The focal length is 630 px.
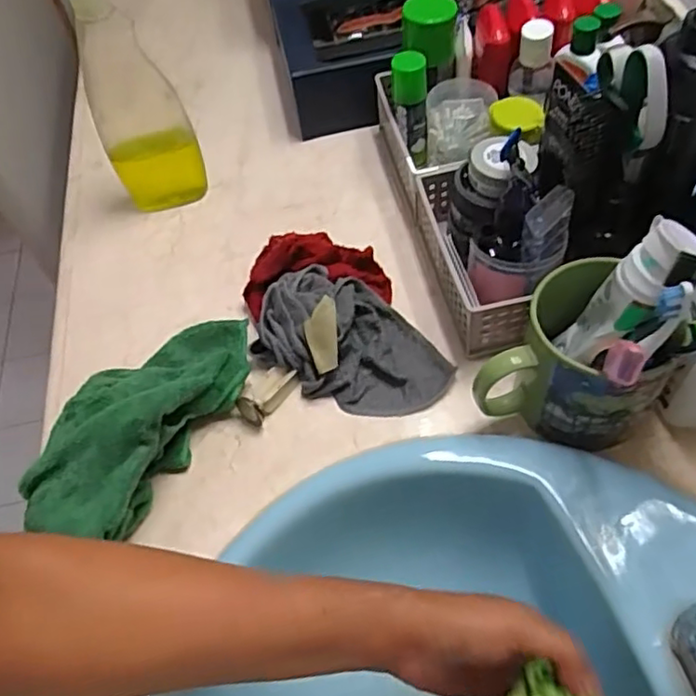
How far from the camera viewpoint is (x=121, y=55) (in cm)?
57.8

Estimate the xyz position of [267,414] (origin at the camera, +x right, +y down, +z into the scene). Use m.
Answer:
(-0.067, 0.056, 0.532)

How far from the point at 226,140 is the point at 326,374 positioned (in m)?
0.38

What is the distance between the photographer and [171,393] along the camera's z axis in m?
0.47

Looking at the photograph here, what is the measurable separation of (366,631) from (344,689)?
0.628 ft

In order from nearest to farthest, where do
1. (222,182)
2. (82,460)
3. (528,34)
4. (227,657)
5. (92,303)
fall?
1. (227,657)
2. (82,460)
3. (528,34)
4. (92,303)
5. (222,182)

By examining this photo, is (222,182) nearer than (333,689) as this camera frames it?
No

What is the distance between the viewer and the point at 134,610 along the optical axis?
1.016 feet

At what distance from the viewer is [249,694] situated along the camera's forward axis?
0.48m

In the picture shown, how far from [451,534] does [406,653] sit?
173 mm

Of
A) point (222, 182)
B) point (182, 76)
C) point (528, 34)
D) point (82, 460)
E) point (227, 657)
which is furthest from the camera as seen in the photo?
point (182, 76)

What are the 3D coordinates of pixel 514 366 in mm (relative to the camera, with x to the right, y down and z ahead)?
(116, 13, 445)

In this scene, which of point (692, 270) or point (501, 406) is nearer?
point (692, 270)

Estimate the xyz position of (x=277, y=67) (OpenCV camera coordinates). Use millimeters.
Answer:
(-90, -361, 816)

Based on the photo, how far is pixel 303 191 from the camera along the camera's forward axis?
27.36 inches

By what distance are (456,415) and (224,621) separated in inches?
10.24

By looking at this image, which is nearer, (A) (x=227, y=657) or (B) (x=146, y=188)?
(A) (x=227, y=657)

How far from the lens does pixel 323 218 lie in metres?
0.67

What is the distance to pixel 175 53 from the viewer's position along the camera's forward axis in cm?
88.7

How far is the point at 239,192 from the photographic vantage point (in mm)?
712

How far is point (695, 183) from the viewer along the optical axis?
0.49m

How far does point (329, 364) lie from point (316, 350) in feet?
0.05

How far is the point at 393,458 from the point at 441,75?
39.5 centimetres
